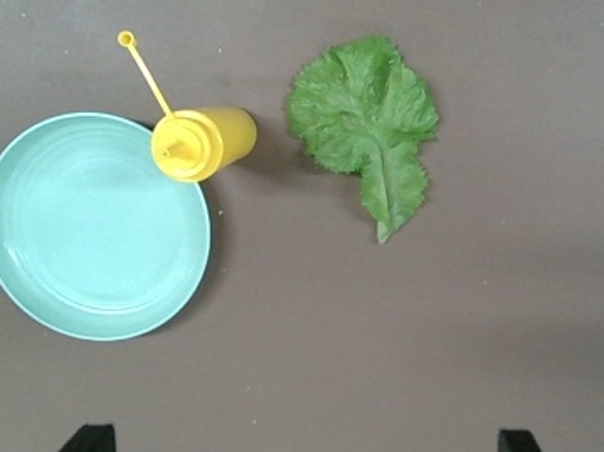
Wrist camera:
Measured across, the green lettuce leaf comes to 5.6 inches.
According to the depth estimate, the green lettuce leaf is 21.4 inches from the camera.
